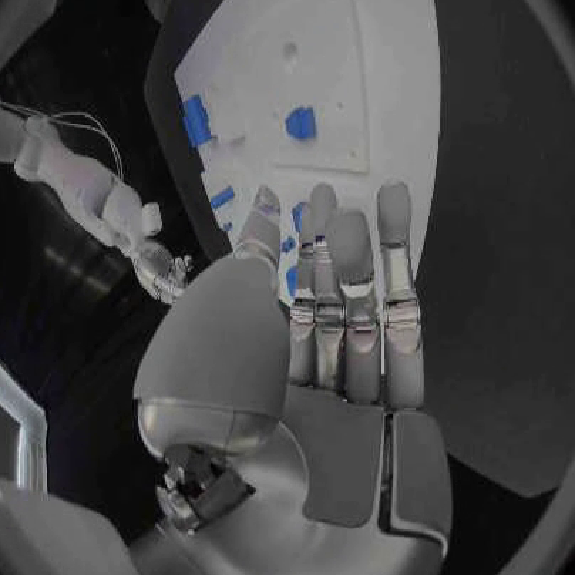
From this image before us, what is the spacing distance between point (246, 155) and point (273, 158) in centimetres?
5.8

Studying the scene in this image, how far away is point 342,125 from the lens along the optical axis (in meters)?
0.12

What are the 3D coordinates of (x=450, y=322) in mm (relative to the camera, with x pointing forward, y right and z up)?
(141, 150, -27)

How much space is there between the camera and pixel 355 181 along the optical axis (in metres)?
0.14

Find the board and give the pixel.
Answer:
(352,33)

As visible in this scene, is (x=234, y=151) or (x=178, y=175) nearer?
(x=234, y=151)

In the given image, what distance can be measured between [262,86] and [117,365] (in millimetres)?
1306

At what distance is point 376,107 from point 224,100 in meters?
0.18

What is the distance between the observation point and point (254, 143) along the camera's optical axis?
19.9 cm

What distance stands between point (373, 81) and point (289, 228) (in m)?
0.17

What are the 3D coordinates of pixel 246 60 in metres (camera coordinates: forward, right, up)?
(0.136, -0.039, 0.177)

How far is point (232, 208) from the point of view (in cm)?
32.9

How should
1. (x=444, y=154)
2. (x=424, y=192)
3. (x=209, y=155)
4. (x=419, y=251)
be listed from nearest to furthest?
(x=444, y=154) < (x=424, y=192) < (x=419, y=251) < (x=209, y=155)

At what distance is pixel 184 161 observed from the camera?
0.44 meters

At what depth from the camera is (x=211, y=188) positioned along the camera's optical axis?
0.36m

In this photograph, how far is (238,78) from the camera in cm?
15.5

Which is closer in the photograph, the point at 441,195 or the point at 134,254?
the point at 441,195

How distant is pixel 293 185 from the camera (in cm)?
19.3
